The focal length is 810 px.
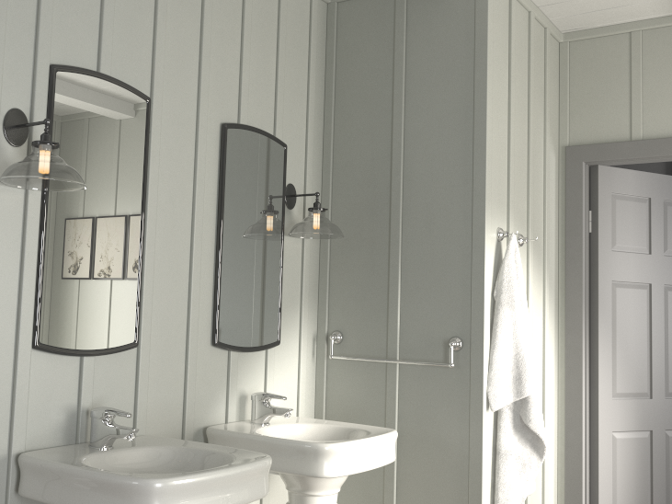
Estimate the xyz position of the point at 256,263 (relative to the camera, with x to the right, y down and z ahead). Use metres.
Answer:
(-0.31, 0.05, 3.19)

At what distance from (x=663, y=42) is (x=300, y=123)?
1.81 meters

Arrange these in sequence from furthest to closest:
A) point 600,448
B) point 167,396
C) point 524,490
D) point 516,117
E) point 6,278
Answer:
point 600,448 → point 516,117 → point 524,490 → point 167,396 → point 6,278

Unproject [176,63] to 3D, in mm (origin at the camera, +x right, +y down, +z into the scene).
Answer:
(-562, -662, 2816)

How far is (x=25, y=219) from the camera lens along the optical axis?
2.25m

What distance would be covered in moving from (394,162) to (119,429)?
1689mm

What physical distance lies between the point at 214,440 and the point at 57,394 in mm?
686

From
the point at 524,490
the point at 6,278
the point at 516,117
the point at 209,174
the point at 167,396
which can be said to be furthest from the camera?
the point at 516,117

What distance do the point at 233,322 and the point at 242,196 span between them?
1.59 feet

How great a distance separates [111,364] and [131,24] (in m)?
1.11

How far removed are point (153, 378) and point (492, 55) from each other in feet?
6.11

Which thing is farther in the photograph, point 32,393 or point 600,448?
point 600,448

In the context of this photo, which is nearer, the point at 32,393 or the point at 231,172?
the point at 32,393

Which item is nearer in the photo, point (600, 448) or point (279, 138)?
point (279, 138)

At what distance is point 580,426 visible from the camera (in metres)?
3.99

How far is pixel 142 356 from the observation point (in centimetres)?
264

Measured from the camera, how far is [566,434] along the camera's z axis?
402 cm

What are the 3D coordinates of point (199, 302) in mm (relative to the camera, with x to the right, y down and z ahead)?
(-492, 181, 2910)

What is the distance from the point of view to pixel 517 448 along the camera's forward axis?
3297mm

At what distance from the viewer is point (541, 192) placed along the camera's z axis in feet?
12.8

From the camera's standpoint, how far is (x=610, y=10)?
3893 millimetres

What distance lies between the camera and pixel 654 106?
3.96 m

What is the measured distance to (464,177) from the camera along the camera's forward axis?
130 inches
